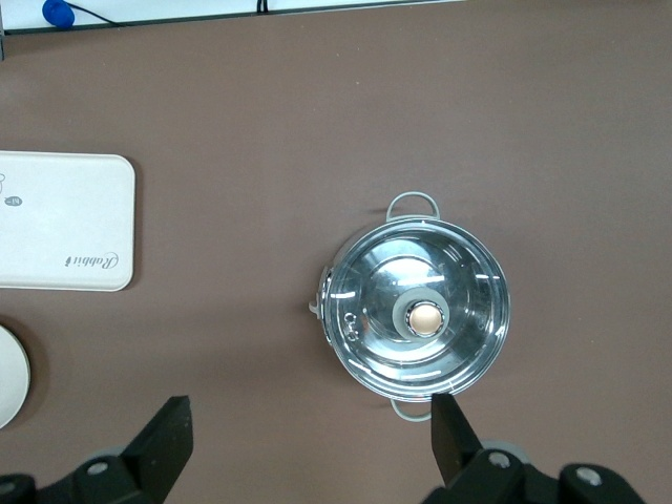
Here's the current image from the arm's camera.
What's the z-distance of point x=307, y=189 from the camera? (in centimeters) It's about 65.2 centimetres away.
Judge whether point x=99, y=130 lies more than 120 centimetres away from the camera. No
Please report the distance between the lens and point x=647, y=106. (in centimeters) Around 64.1 centimetres.
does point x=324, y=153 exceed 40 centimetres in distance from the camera Yes
